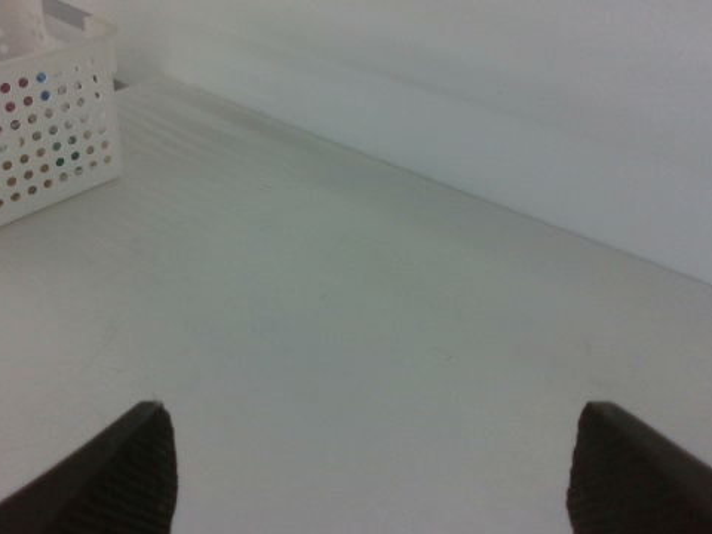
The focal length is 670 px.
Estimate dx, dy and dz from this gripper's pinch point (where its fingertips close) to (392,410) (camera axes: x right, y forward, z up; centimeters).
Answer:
(2.0, 33.8, -6.6)

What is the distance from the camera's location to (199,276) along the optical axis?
56.0 cm

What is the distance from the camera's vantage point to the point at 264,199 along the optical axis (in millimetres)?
659

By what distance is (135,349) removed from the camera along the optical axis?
0.491m

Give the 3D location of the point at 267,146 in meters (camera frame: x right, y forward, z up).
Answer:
(-0.098, 0.745, 0.135)

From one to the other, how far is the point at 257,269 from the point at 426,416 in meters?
0.201

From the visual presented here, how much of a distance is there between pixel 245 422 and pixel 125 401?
0.084 meters

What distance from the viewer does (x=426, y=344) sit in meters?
0.508

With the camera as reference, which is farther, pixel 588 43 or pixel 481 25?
pixel 481 25

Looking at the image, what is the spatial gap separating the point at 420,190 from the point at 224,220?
199 mm

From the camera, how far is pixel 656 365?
501 millimetres

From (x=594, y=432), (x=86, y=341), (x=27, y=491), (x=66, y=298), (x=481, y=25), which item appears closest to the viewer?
(x=27, y=491)

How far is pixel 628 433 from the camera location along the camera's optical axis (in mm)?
102

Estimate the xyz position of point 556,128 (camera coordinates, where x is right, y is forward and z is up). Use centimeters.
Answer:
(17.5, 59.1, 12.1)

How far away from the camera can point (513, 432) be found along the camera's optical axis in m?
0.446

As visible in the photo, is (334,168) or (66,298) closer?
(66,298)

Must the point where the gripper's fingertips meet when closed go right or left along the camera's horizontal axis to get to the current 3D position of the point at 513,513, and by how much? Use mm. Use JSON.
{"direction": "right", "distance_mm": 88}

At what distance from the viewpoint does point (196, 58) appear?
842 mm

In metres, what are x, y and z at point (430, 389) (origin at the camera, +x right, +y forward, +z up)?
(0.052, 0.472, -0.086)

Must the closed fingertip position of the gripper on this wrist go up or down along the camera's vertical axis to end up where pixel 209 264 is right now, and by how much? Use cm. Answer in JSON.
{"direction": "up", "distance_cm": 3.3}

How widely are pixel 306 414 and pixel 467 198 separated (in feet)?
1.039

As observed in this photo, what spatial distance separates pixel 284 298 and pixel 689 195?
13.36 inches

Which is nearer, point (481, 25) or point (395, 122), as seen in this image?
point (481, 25)

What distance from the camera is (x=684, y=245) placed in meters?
0.577

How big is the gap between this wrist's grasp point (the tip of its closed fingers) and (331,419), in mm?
337

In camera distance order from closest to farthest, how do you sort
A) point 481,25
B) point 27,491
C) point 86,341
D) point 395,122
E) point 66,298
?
point 27,491 → point 86,341 → point 66,298 → point 481,25 → point 395,122

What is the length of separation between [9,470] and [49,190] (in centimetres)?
30.0
